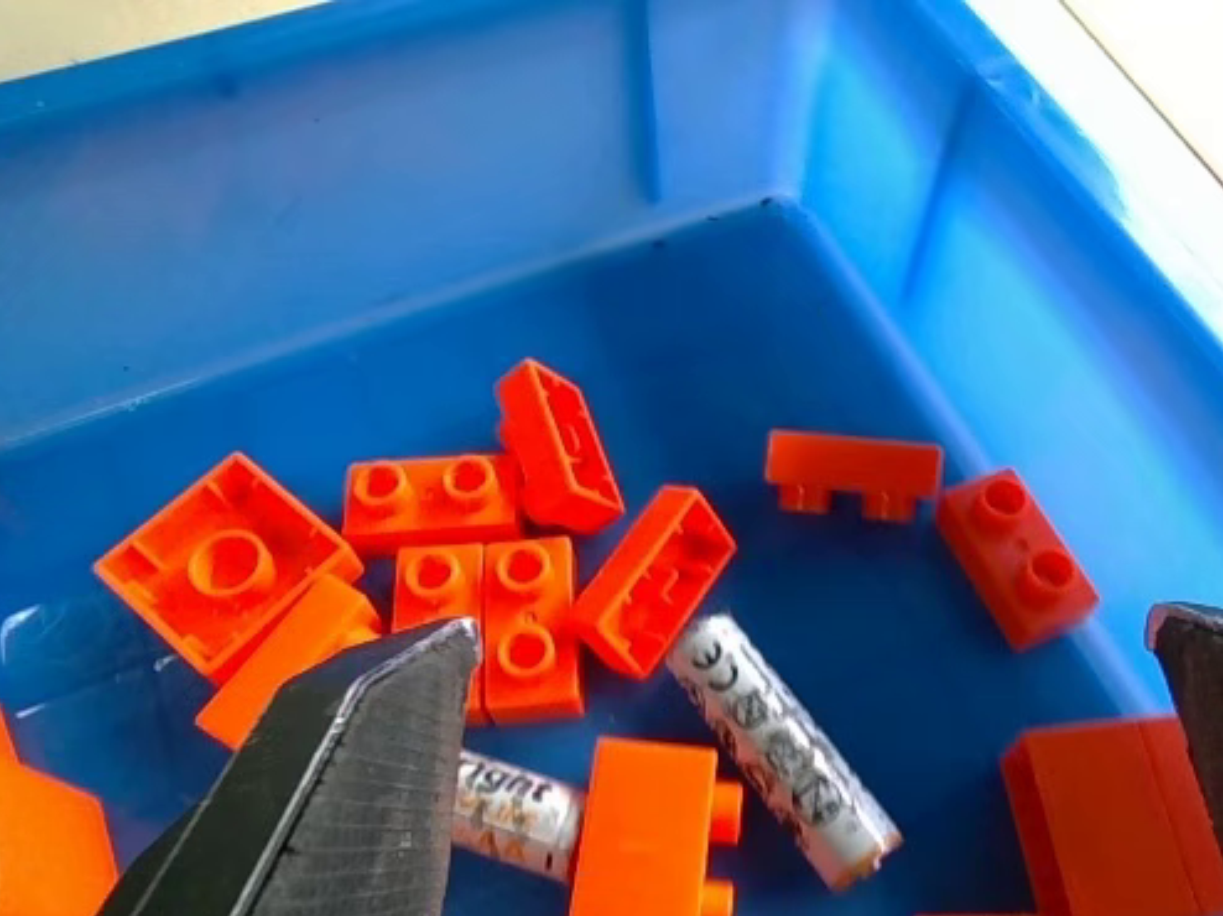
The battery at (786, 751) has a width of 0.013 metres.
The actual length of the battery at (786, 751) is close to 0.046 metres.
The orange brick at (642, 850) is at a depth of 0.139 metres.
